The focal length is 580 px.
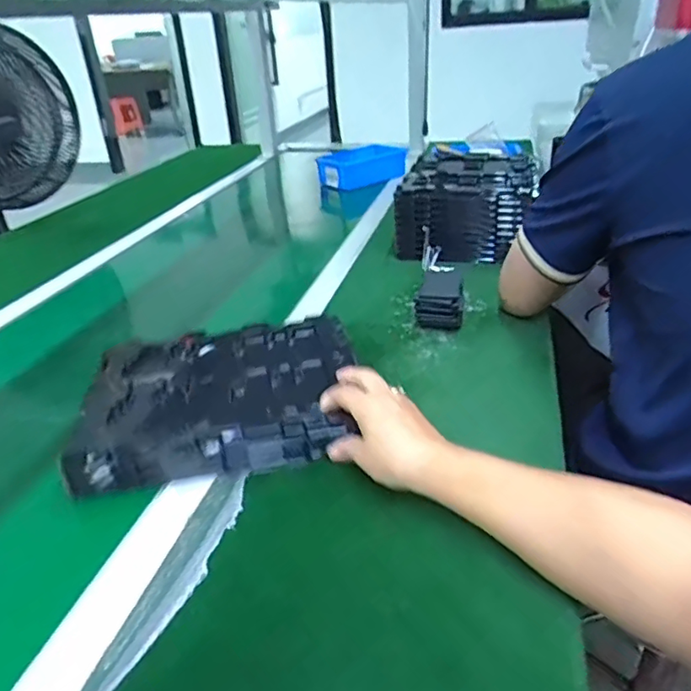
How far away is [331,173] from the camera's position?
1418 millimetres

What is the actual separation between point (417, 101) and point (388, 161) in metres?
0.26

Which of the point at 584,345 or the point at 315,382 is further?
the point at 584,345

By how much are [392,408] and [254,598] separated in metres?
0.18

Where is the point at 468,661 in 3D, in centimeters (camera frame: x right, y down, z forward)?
(7.6, 19.6, 36.0)

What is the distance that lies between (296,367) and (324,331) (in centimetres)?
7.3

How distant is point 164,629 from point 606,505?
1.011 ft

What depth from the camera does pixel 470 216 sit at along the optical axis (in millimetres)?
909

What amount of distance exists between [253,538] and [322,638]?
101 millimetres

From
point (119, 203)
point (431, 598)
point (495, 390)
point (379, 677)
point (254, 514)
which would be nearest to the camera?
point (379, 677)

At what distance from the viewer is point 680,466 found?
58.4 cm

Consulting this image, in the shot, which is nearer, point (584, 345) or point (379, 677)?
point (379, 677)

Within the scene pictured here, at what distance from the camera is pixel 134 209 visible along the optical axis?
6.117 ft

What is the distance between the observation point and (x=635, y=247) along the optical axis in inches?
20.69

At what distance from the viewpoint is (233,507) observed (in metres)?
0.49

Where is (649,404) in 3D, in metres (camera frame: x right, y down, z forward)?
(0.286, 0.055, 0.548)

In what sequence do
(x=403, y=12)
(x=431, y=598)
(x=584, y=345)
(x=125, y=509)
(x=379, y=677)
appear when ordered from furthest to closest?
(x=403, y=12) > (x=584, y=345) > (x=125, y=509) > (x=431, y=598) > (x=379, y=677)

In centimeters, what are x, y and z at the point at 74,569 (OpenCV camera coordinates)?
(-23.6, 19.5, 50.7)

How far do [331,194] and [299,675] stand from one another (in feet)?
4.00

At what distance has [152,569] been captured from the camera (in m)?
0.44

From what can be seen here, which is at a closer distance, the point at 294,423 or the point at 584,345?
the point at 294,423

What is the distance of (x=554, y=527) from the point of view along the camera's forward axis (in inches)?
15.59

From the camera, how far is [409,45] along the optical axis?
157.9 centimetres
